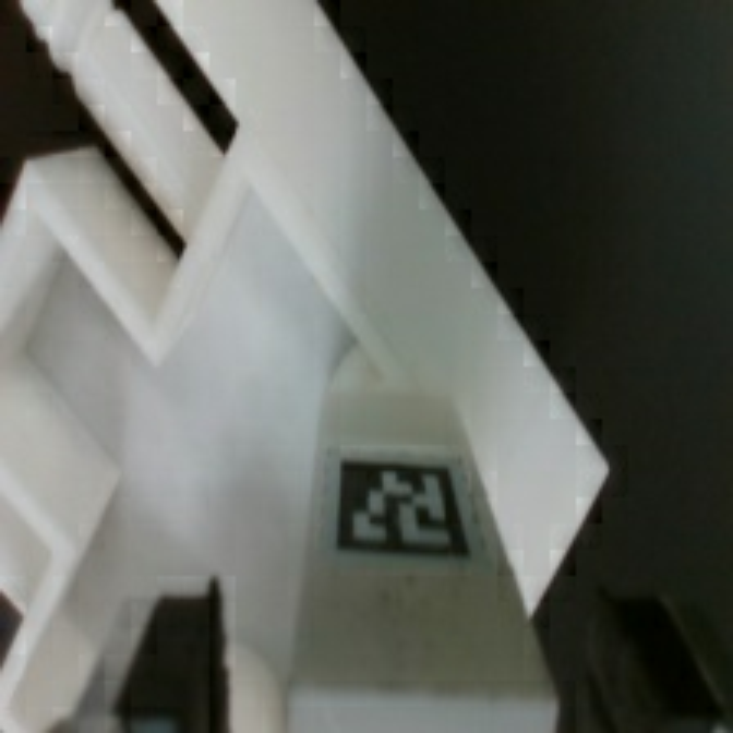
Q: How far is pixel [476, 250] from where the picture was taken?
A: 0.144 m
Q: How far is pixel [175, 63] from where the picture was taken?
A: 0.131 m
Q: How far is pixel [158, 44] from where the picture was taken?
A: 0.130 m
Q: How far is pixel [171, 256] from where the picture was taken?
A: 0.140 m
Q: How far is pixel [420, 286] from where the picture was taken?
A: 0.115 m
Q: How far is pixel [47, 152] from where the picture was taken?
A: 0.134 m
